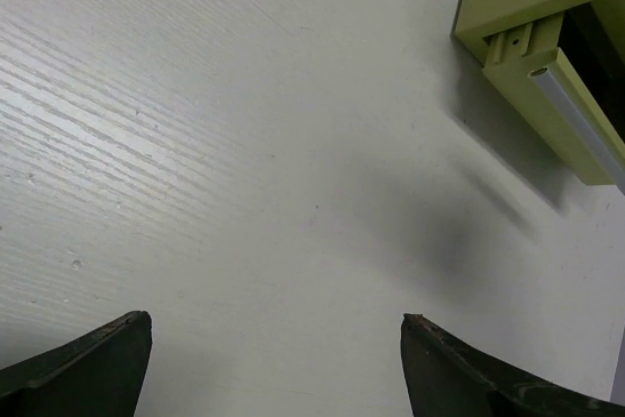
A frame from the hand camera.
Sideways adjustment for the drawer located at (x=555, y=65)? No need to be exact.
19 cm to the right

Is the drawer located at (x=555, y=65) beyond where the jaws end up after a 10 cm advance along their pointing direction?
Yes

